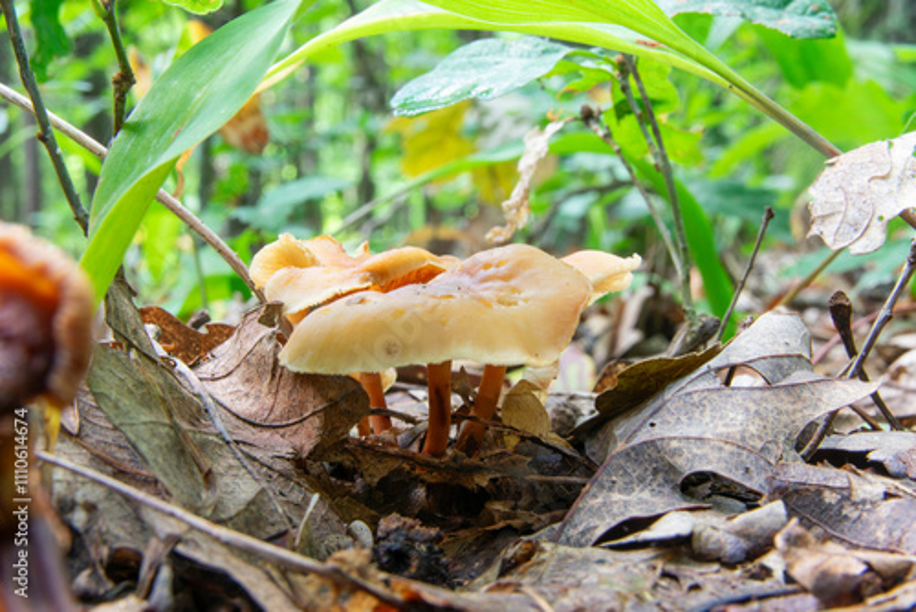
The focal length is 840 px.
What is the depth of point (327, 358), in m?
0.118
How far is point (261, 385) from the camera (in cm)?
14.5
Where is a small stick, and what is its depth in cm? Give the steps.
Location: (667, 176)
Edges: (629, 55), (691, 317)
Apparent size = √((691 − 629)² + (317 − 55)²) = 269 px
Actual size ≈ 6.3 cm
Distance from the camera = focal length × actual size ÷ apparent size = 840 × 6.3 ÷ 269 = 19.7 cm
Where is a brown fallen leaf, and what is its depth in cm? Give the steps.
Location: (706, 437)
Edges: (556, 539), (874, 385)
Apparent size = √((874 − 556)² + (539 − 385)²) = 353 px
Actual size ≈ 5.6 cm
Distance from the camera = focal length × actual size ÷ apparent size = 840 × 5.6 ÷ 353 = 13.3 cm
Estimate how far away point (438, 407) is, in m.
0.140
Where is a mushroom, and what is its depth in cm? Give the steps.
Location: (449, 325)
Edges: (281, 361), (588, 295)
Apparent size = √((588 − 281)² + (361 − 295)²) = 314 px
Actual size ≈ 4.5 cm
Distance from the camera = focal length × actual size ÷ apparent size = 840 × 4.5 ÷ 314 = 12.0 cm
